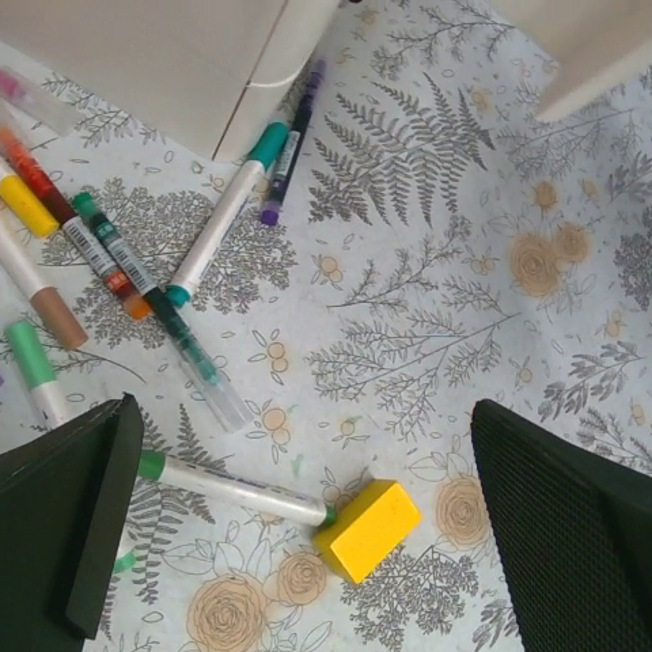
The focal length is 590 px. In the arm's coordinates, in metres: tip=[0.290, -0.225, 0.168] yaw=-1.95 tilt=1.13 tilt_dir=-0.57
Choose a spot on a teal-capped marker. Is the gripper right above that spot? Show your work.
Teal-capped marker: pixel (186, 279)
Where the gripper would land: (186, 434)
Gap right in the picture ≈ -0.006 m
Gap up in the picture ≈ 0.077 m
Picture right, in the arm's axes = (cos(yaw), sin(yaw)) = (cos(-1.95), sin(-1.95)) = (-0.370, -0.929)
Picture up, in the arm's axes = (-sin(yaw), cos(yaw)) = (0.929, -0.370)
Move = gap right × picture right + gap up × picture up = -0.006 × (-0.370, -0.929) + 0.077 × (0.929, -0.370) = (0.074, -0.023) m
Goal = tip + move = (0.290, -0.225) + (0.074, -0.023) = (0.364, -0.248) m
Length of the move = √(0.074² + (-0.023)²) = 0.077 m
Lined up (within 0.02 m)? 0.077 ≥ 0.02, so no
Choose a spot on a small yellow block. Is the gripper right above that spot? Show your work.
Small yellow block: pixel (378, 519)
Where the gripper would land: (186, 434)
Gap right in the picture ≈ 0.094 m
Gap up in the picture ≈ -0.041 m
Picture right, in the arm's axes = (cos(yaw), sin(yaw)) = (cos(-1.95), sin(-1.95)) = (-0.370, -0.929)
Picture up, in the arm's axes = (-sin(yaw), cos(yaw)) = (0.929, -0.370)
Move = gap right × picture right + gap up × picture up = 0.094 × (-0.370, -0.929) + (-0.041) × (0.929, -0.370) = (-0.073, -0.072) m
Goal = tip + move = (0.290, -0.225) + (-0.073, -0.072) = (0.217, -0.297) m
Length of the move = √((-0.073)² + (-0.072)²) = 0.103 m
Lined up (within 0.02 m)? 0.103 ≥ 0.02, so no
